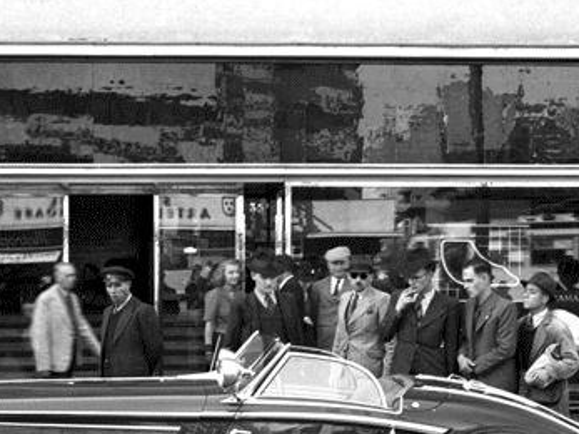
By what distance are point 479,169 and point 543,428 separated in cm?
649

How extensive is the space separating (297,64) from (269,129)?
0.71 m

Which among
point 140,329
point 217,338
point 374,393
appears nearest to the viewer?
point 374,393

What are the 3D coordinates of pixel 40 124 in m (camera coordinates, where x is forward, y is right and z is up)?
(13.95, -2.46, 0.92)

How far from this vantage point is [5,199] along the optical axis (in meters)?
14.3

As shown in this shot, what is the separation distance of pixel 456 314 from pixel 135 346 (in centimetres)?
252

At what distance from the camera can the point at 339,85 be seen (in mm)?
14248

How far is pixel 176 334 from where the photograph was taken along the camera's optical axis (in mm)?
14501

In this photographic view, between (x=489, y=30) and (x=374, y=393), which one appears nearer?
(x=374, y=393)

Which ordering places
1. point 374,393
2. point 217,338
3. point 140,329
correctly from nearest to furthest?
1. point 374,393
2. point 140,329
3. point 217,338

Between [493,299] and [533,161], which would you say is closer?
[493,299]

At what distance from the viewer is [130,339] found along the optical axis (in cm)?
1068

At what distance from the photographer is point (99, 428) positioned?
781 centimetres

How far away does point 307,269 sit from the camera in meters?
14.1

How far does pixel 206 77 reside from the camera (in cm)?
1412

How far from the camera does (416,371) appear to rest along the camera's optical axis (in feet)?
36.4

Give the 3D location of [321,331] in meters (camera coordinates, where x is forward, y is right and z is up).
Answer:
(12.94, 0.29, -1.05)

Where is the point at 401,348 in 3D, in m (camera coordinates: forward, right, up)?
(11.24, 0.89, -1.04)

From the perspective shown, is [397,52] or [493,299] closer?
[493,299]

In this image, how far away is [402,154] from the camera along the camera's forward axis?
1424 centimetres

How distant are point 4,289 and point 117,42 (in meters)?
2.79

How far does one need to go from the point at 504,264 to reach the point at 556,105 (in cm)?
170

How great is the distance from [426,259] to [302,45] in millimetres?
2469
